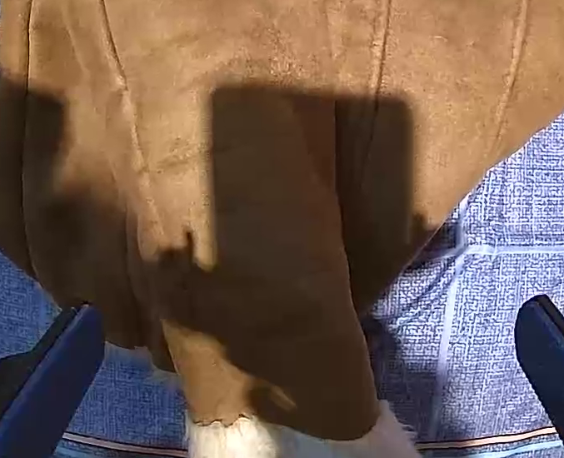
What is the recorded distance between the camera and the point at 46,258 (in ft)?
1.006

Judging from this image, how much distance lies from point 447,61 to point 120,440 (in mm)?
347

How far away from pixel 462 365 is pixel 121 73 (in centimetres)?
30.7

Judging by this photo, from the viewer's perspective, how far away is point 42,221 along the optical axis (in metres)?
0.287

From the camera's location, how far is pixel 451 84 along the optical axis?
0.255 m

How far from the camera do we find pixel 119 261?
0.979ft

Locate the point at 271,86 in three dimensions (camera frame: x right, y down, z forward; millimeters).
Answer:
(-5, -61, 213)

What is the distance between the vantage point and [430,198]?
265mm

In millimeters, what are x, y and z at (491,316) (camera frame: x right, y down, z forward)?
(155, 69, 359)

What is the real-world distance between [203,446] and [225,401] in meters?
0.036

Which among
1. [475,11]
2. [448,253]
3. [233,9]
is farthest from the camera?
[448,253]

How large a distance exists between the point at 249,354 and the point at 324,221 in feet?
0.230

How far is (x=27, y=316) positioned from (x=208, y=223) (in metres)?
0.237

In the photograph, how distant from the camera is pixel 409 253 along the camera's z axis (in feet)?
0.910

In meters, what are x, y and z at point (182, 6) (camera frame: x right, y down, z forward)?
(-0.044, -0.095, 0.204)

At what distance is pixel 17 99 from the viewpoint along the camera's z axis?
0.249 m

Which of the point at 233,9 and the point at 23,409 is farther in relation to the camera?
the point at 233,9

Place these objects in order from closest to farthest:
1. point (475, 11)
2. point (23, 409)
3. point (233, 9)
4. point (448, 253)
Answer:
point (23, 409) < point (233, 9) < point (475, 11) < point (448, 253)

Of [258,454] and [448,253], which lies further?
[448,253]

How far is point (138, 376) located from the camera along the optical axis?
0.357m

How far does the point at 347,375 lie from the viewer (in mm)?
219

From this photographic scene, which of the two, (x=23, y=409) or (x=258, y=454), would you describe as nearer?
(x=23, y=409)

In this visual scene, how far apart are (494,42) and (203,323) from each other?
0.696 ft
